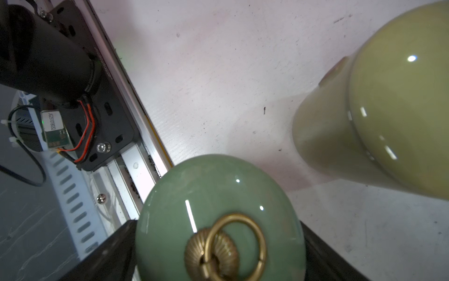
The end effector reaches the green glazed tea canister @ (x=219, y=226) with its fingertips after moving 0.0 centimetres to the right, 3.4 centimetres up and 2.3 centimetres back.
